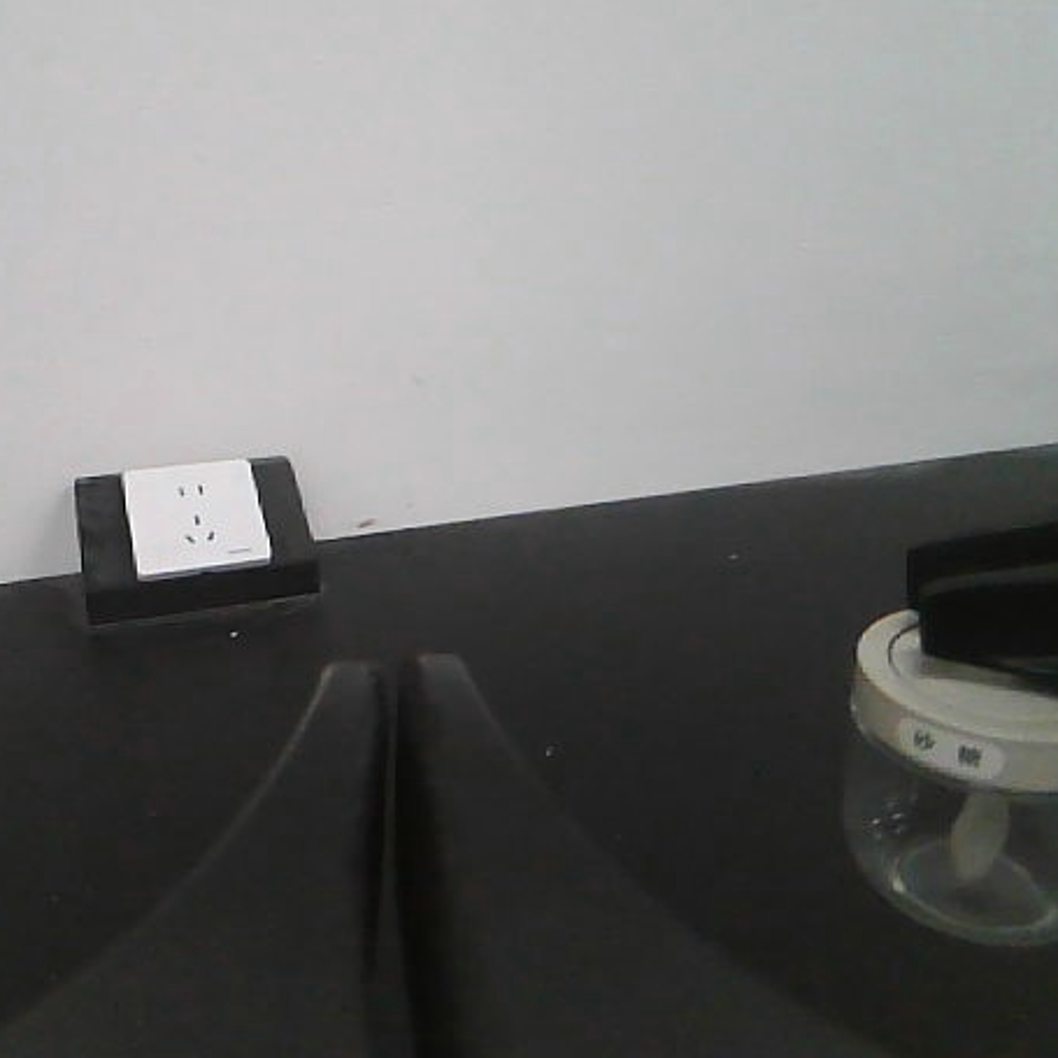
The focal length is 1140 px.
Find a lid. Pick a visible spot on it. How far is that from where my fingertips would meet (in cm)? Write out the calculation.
Where the fingertips would meet: at (397, 734), depth ≈ 12.0 cm
Lid: at (966, 721), depth ≈ 31.7 cm
Ahead = object depth − fingertip depth = 31.7 − 12.0 = 19.7 cm
Right of the fingertips ≈ 15.7 cm
Down from the fingertips ≈ 4.5 cm
Total distance = √(ahead² + right² + down²) = √(19.7² + 15.7² + 4.5²) = 25.6 cm
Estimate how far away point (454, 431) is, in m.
0.860
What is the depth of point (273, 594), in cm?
74.9
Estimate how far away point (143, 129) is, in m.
0.724
